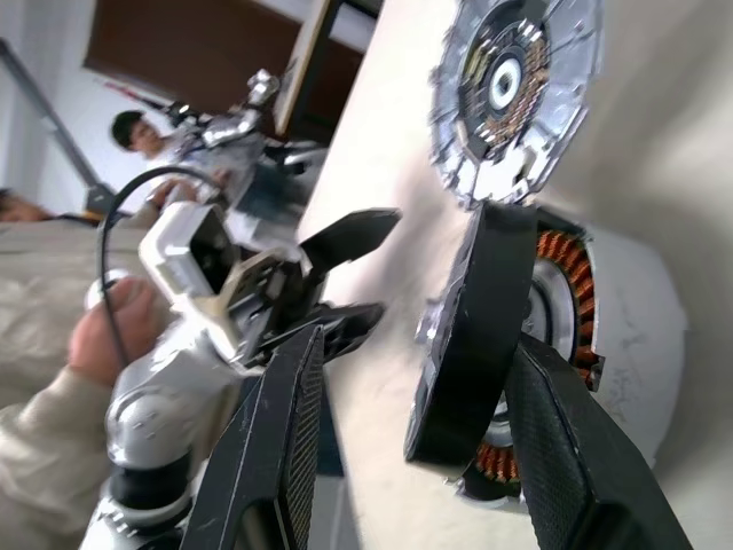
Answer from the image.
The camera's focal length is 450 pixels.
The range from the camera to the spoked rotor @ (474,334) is 8.4 cm.
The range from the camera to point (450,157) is 18.9 cm.
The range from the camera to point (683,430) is 11.5 cm.
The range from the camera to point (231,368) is 29.9 cm.
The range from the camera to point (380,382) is 29.0 cm.
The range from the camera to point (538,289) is 12.9 cm.
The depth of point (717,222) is 12.1 cm.
